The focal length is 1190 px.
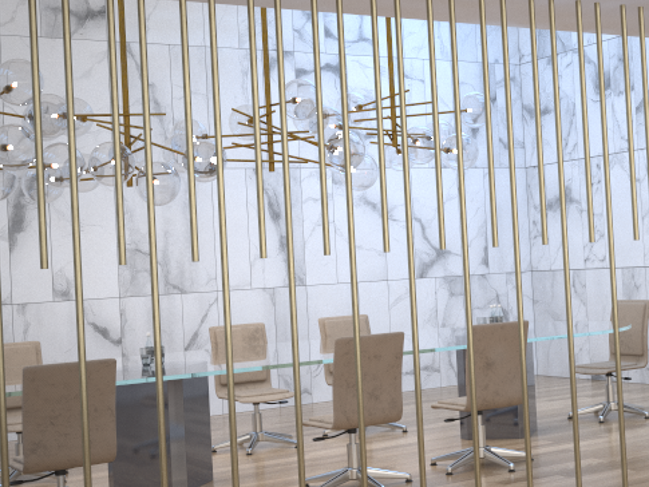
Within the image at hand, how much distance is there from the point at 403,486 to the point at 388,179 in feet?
19.9

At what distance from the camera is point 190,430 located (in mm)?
8077

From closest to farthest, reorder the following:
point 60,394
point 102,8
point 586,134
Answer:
point 586,134 < point 60,394 < point 102,8

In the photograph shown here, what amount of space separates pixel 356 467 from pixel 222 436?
3110 millimetres

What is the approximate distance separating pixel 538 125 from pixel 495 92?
9.53 meters

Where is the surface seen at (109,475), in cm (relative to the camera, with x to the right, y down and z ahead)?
(-142, 155, 815)

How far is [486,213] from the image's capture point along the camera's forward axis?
13.8 m

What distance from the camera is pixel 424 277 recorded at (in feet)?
44.0

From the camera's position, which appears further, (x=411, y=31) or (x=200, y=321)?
(x=411, y=31)

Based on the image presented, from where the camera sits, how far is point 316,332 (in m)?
12.8

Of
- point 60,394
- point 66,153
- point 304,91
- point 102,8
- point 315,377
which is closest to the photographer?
point 60,394

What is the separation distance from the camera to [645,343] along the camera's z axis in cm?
1000

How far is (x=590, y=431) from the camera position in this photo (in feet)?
30.6

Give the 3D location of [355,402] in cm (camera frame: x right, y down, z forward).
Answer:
(20, 99, 743)

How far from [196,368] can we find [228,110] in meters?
5.23

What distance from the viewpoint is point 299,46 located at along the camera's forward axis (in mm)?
12801

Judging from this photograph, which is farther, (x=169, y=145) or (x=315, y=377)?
(x=315, y=377)

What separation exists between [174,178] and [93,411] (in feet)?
5.40

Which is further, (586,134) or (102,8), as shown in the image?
(102,8)

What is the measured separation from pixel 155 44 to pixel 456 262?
4.16 meters

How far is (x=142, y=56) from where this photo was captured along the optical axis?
3885 millimetres

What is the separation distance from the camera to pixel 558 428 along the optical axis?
9607 millimetres

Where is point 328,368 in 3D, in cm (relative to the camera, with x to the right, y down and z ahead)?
(4, 108, 1034)
